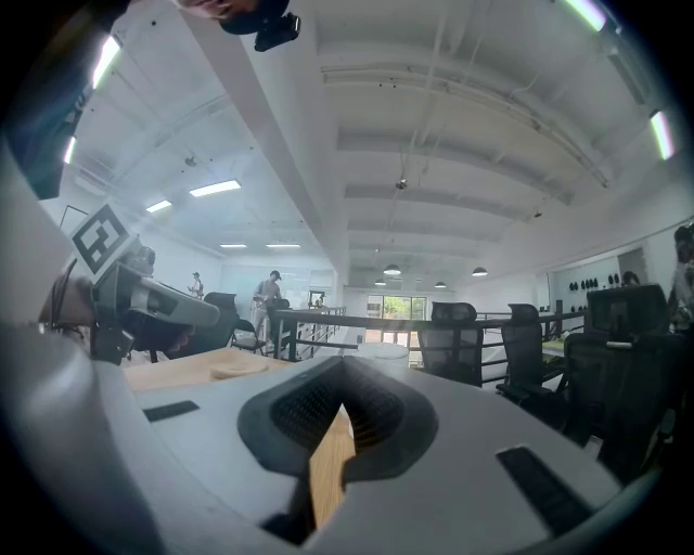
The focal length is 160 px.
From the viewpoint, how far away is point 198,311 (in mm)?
140

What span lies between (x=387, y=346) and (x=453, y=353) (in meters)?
0.860

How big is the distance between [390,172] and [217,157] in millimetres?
3443

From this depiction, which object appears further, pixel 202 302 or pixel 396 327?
pixel 396 327

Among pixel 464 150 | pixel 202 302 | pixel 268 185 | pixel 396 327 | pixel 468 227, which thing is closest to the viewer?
pixel 202 302

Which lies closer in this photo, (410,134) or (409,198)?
(410,134)

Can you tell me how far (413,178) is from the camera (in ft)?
9.479

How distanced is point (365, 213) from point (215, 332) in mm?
4186

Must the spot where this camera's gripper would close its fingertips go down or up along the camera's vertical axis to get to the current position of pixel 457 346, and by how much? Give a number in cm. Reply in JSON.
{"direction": "down", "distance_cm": 43.3}

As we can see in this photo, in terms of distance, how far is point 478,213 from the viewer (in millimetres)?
3435

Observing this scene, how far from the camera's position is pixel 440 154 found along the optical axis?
2112mm

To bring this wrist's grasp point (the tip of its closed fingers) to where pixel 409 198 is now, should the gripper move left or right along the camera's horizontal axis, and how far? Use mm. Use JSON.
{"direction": "right", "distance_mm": 1418}

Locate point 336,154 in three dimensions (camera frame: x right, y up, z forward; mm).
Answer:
(-175, 2100, 2477)

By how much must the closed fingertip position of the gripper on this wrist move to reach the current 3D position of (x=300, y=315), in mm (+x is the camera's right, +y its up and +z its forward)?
(-379, -293, 1223)

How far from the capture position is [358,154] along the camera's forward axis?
248.5 cm

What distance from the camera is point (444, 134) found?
183.4 centimetres

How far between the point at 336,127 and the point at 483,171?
277.7cm

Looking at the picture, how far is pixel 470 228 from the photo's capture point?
4.195 metres

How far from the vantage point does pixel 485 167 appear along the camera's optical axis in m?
2.016

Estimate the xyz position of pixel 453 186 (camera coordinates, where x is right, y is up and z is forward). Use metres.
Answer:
(2.304, 1.897, 2.916)

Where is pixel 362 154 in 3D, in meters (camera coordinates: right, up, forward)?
(0.278, 2.107, 2.481)

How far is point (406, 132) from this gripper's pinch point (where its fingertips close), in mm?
3083

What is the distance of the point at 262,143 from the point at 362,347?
56.23 inches

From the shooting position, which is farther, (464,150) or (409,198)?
(409,198)

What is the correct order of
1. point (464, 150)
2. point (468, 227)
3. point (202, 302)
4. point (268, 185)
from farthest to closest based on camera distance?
point (468, 227), point (268, 185), point (464, 150), point (202, 302)

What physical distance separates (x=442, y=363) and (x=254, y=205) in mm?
5074

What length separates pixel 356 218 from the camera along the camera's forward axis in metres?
4.659
